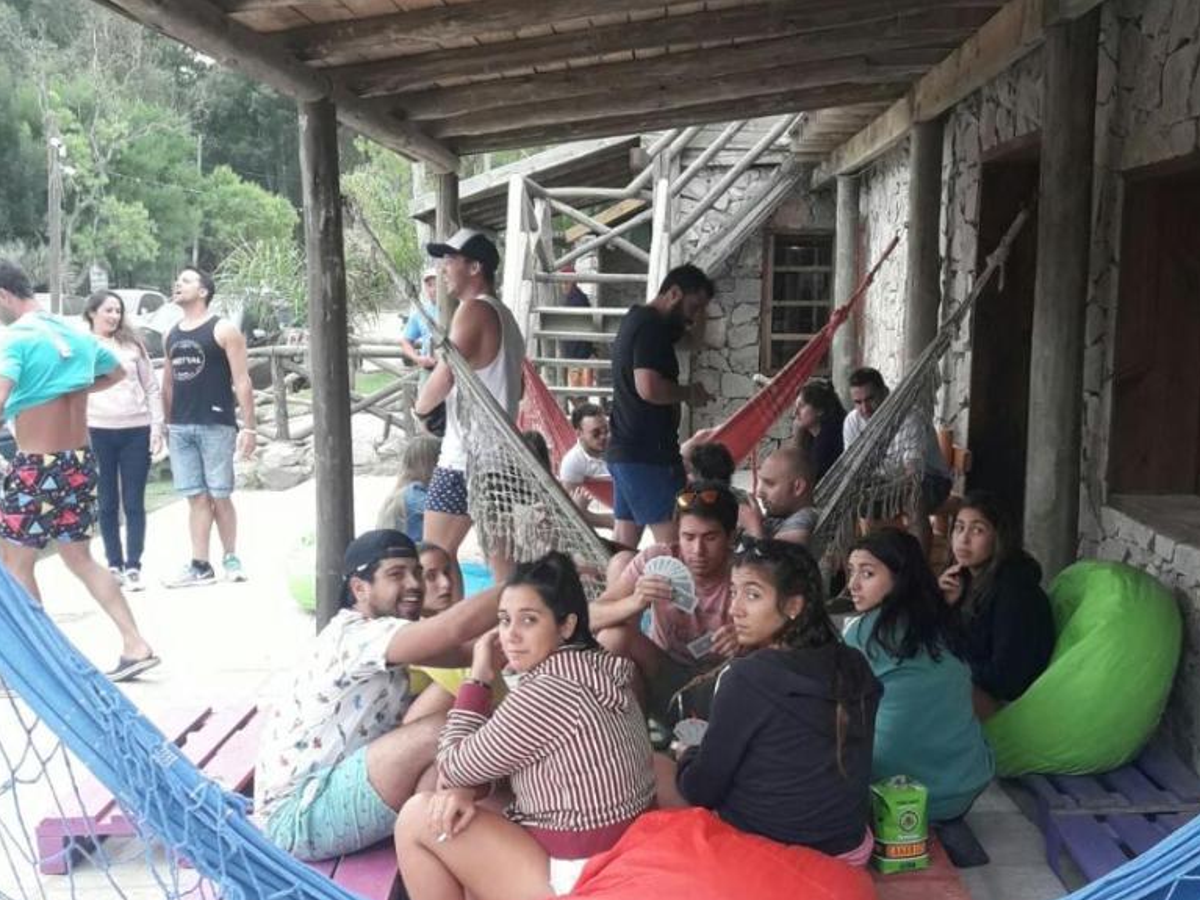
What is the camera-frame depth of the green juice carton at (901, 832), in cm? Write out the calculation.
Opposite edges: (900, 778), (901, 873)
True size across the line of sight ≈ 16.4 cm
Apparent size = √((901 - 900)² + (873 - 778)²) = 95 px
Focal length ≈ 1500 px
Distance = focal length · true size / apparent size = 1500 · 16.4 / 95 = 258.9 cm
